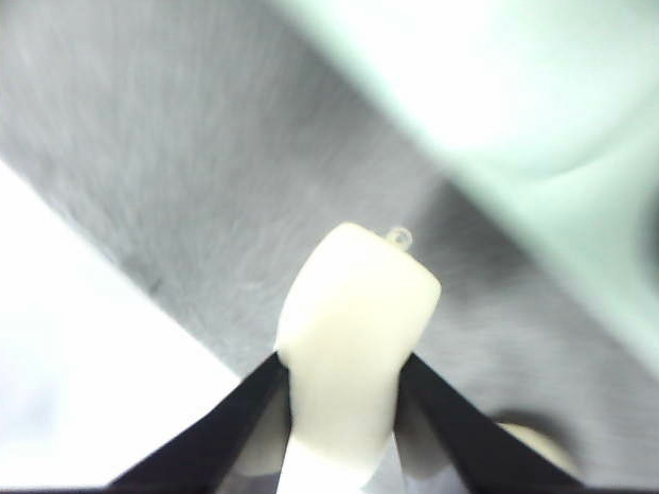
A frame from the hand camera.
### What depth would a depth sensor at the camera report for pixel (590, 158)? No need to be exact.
About 13 cm

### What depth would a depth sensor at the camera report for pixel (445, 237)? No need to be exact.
About 20 cm

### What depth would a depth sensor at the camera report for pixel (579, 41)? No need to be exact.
About 13 cm

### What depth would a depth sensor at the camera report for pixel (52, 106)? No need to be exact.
About 22 cm

